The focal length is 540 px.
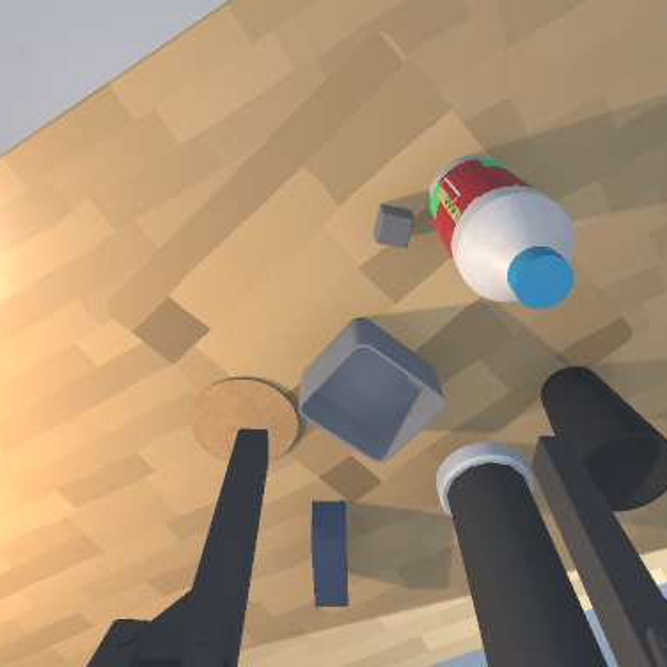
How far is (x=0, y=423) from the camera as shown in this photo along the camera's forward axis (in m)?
0.506

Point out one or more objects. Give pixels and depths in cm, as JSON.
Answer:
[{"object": "cube", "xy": [394, 226], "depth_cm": 38.8}, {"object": "bottle", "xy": [502, 233], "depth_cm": 28.8}, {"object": "block", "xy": [329, 554], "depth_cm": 52.7}, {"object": "tray", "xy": [369, 391], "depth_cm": 48.8}, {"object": "cup", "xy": [604, 421], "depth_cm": 40.5}, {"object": "coaster", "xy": [242, 410], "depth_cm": 49.6}]

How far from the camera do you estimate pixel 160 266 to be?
0.429m

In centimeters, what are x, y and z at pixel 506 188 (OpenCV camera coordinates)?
(10.0, -8.4, 30.3)

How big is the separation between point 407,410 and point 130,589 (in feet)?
1.251

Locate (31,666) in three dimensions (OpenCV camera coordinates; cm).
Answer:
(-36.2, 39.5, 68.7)

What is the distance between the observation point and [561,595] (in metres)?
0.392

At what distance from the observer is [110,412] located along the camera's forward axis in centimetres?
50.1

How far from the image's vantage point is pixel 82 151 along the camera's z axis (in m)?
0.383

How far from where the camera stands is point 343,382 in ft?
1.583

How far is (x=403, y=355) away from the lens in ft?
1.469

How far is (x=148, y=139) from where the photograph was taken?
14.92 inches
